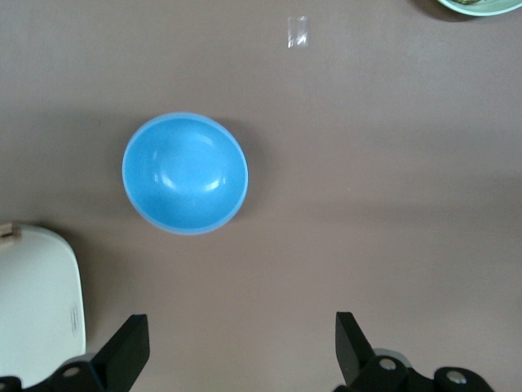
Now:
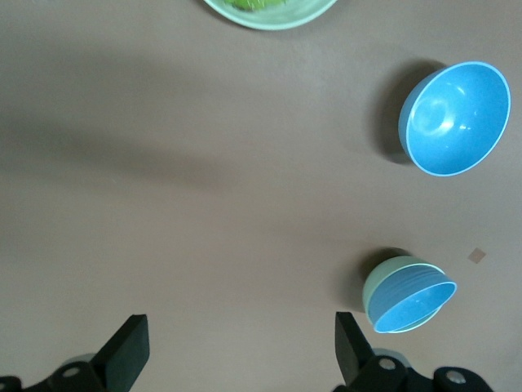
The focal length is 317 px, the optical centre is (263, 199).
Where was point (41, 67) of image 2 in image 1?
[293, 101]
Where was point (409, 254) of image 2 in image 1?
out of view
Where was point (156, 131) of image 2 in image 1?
[386, 137]
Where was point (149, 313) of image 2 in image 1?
[376, 312]
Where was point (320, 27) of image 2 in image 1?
out of view
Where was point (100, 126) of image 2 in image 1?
[339, 142]
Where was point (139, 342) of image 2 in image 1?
on the gripper
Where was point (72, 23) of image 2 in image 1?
[318, 57]
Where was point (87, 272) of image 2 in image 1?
[323, 280]
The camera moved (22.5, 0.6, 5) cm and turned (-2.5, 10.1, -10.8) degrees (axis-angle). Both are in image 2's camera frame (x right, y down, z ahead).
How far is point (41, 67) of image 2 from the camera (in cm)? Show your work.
In image 1: (293, 101)
Lens distortion: small
With the camera's turn undone = (293, 101) rotated by (2.5, -10.1, 10.8) degrees = (257, 89)
Shift in x = 257 - 41 = 216 px
Pixels from centre = 257 - 263 = -6 px
Depth = (focal length × move right - pixels from centre × move ahead) / shift = (317 × 22.5 - (-6) × 5) / 216 = (7132.5 - (-30)) / 216 = 7162.5 / 216 = 33.2 cm
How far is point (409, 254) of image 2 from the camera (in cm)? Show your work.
In image 1: out of view, so can't triangulate
Depth by eye ≈ 51.1 cm
